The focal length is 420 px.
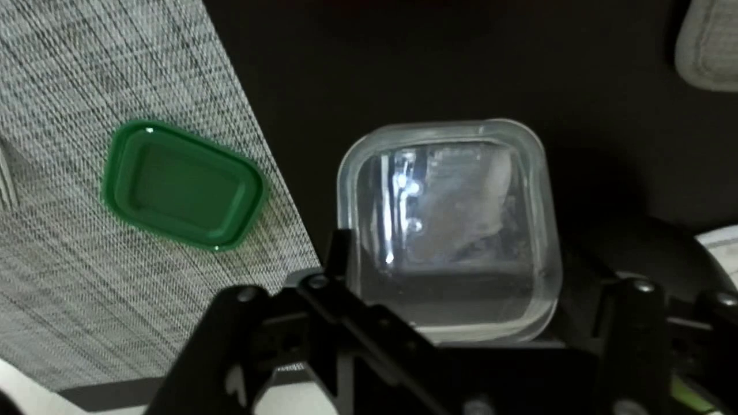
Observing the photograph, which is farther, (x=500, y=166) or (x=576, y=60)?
(x=576, y=60)

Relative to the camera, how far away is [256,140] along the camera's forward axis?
247 millimetres

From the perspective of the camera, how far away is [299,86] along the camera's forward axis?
0.741 feet

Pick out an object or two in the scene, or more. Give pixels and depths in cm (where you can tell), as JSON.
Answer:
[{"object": "clear bowl", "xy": [444, 230]}, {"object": "dark counter", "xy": [450, 64], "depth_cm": 21.8}, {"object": "pot holder", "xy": [712, 52], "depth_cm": 20.4}, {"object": "grey woven placemat", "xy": [64, 276], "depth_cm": 32.8}, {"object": "fork", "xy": [6, 178], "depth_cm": 25.7}]

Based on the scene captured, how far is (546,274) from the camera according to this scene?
15.3 centimetres

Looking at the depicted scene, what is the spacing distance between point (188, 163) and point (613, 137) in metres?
0.25

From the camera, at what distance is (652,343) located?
0.09 meters

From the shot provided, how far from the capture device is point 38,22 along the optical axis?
202mm

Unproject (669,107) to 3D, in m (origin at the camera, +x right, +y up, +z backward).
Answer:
(0.164, 0.056, -0.234)

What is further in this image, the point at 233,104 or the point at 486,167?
the point at 233,104

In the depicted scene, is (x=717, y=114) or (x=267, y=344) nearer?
(x=267, y=344)

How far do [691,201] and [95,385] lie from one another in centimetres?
55.6

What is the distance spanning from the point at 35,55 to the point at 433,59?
0.20 meters

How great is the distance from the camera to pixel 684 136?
245 mm

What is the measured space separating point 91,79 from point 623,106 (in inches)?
11.30

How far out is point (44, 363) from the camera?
41.4 cm

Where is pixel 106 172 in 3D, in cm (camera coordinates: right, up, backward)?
(-15.8, 2.2, -25.3)

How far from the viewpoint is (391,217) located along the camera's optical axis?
164 mm
